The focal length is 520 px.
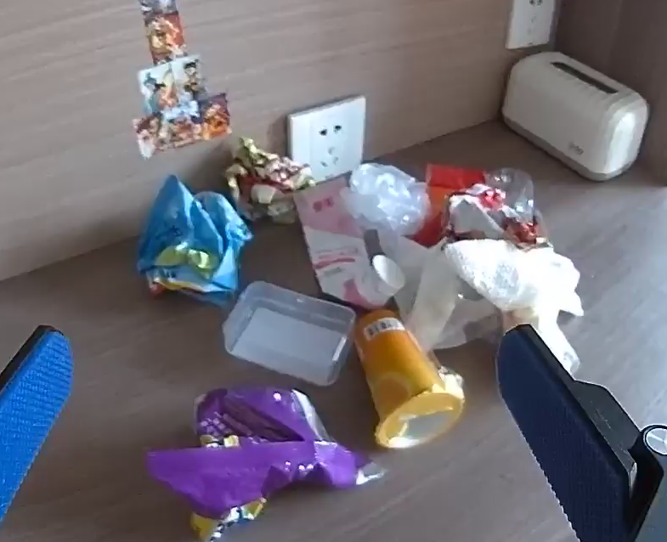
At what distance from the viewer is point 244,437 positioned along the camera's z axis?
0.814 ft

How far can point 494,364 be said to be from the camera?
1.242ft

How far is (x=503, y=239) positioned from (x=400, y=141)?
244mm

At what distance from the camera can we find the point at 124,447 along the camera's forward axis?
0.32 metres

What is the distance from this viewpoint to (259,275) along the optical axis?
43.8cm

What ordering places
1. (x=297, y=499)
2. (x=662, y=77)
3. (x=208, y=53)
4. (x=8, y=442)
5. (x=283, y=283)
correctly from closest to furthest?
(x=8, y=442) < (x=297, y=499) < (x=208, y=53) < (x=283, y=283) < (x=662, y=77)

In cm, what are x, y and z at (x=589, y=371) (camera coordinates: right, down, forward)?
(20.1, 8.4, 37.2)

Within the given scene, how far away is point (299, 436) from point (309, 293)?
0.18 m

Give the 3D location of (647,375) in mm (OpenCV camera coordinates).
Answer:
(256, 93, 365)

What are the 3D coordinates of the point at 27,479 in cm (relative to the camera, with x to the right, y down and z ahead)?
(-19.8, 15.0, 28.9)

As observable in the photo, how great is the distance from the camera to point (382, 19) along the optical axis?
453 millimetres

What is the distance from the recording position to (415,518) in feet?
0.97

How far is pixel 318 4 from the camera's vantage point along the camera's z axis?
409 millimetres

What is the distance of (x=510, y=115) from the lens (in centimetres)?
61.0

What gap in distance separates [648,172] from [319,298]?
45.8cm

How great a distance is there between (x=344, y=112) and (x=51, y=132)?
0.27 metres

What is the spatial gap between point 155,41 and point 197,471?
0.31m

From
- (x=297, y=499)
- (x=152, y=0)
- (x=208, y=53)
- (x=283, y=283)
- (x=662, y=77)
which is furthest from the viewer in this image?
(x=662, y=77)

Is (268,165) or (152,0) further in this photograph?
(268,165)

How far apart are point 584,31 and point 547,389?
25.26 inches

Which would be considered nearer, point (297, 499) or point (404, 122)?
point (297, 499)

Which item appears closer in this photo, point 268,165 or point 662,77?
point 268,165

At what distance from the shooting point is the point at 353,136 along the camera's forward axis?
1.698 feet
